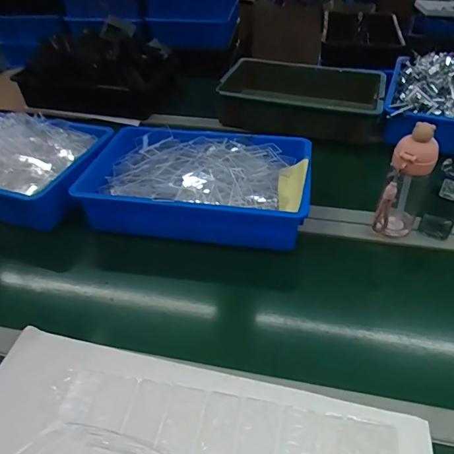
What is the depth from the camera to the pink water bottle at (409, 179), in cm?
64.3
